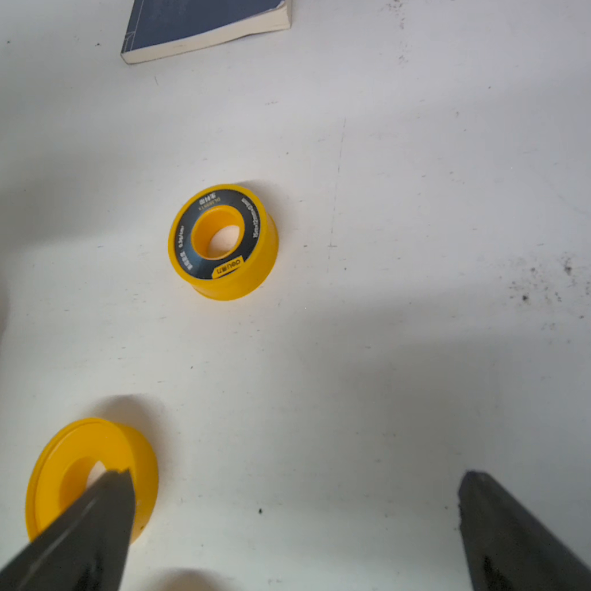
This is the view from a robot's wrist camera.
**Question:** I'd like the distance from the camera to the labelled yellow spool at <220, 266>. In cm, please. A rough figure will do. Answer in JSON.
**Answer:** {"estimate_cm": 19}

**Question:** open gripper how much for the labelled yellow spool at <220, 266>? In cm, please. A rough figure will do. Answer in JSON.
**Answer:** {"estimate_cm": 6}

